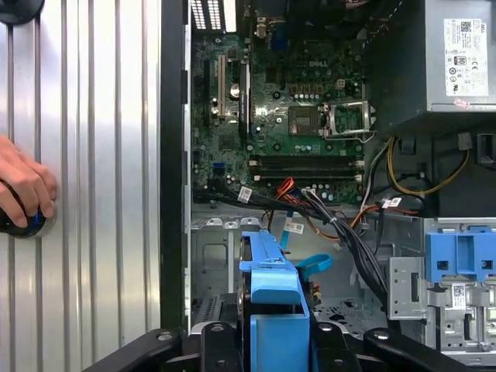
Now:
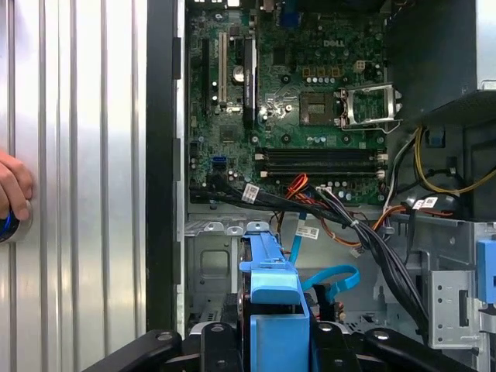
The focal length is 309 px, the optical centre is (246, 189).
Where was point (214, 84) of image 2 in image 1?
[214, 99]
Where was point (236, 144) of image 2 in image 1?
[233, 152]
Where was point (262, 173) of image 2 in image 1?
[255, 177]
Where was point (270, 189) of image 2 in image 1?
[263, 191]
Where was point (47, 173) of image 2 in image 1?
[68, 177]
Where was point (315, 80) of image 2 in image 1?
[301, 96]
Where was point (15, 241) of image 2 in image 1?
[41, 236]
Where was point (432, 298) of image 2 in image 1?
[390, 279]
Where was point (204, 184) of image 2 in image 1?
[205, 187]
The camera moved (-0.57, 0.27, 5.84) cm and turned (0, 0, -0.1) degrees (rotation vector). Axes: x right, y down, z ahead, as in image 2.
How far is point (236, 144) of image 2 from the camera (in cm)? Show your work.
Match in image 1: (233, 152)
Lens distortion: small
Corrected for the turn = (233, 152) rotated by (0, 0, 0.1) degrees = (233, 152)
Disparity in y = 152 - 144 = 8 px, too small to triangulate
Estimated depth: about 38.1 cm
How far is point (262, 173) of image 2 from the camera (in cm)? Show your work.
Match in image 1: (255, 177)
Lens distortion: small
Corrected for the turn = (255, 177) rotated by (0, 0, 0.1) degrees = (255, 177)
Disparity in x = 255 - 262 = -7 px, too small to triangulate
Estimated depth: about 35.9 cm
